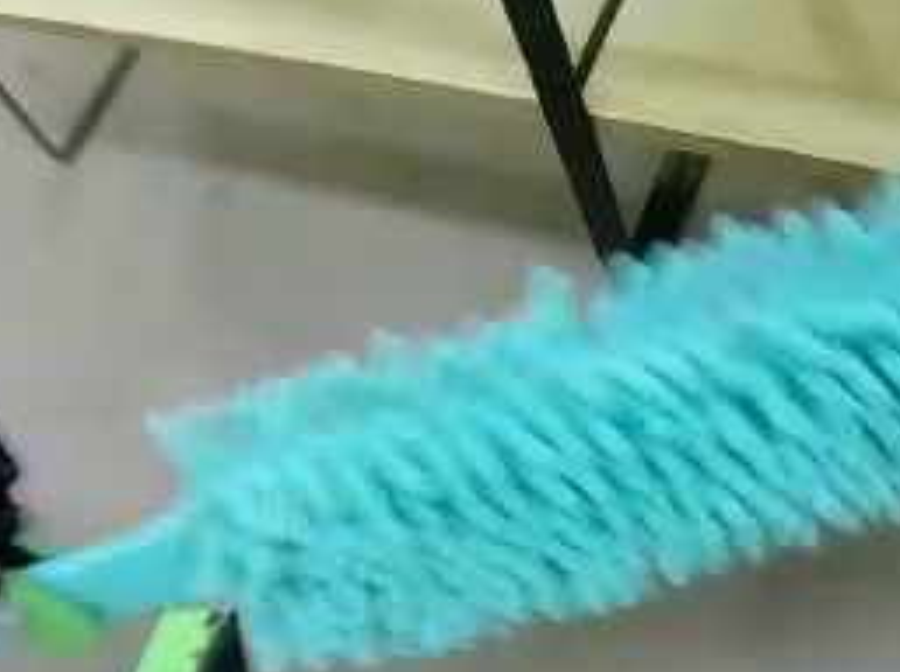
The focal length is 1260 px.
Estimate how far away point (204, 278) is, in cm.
71.7
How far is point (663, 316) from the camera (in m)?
0.362
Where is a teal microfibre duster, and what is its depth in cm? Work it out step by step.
Position in the image: (779, 386)
Opposite edges: (529, 302), (622, 603)
Span in the image = √((622 - 529)² + (603 - 302)²) = 315 px
Real span ≈ 9.5 cm
Depth = focal length × real span / span in the image = 1260 × 9.5 / 315 = 38.0 cm
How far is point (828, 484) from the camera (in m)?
0.360
